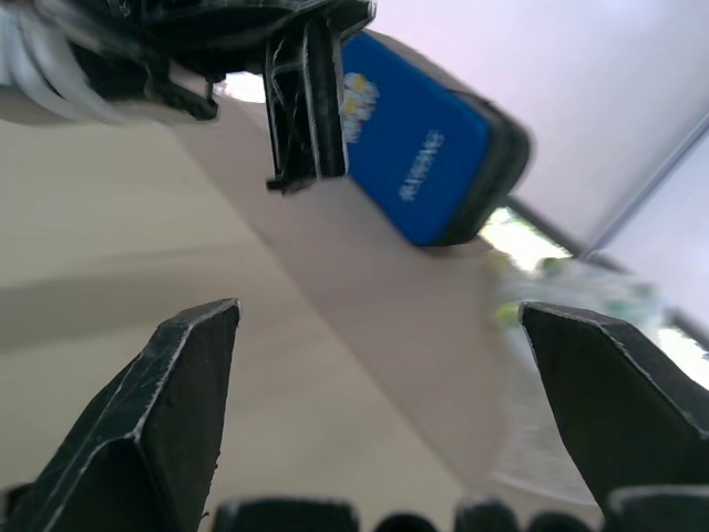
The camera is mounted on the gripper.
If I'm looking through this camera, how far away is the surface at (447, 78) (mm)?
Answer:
The camera is 588 mm from the surface at (447, 78).
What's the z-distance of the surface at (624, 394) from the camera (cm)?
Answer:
The camera is 6.9 cm from the surface at (624, 394).
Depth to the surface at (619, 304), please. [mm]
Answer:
Close to 528 mm.
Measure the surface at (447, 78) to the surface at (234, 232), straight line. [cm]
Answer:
roughly 35.5 cm
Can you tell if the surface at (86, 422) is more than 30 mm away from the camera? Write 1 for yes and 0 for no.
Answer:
1
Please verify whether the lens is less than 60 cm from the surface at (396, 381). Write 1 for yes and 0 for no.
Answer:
1
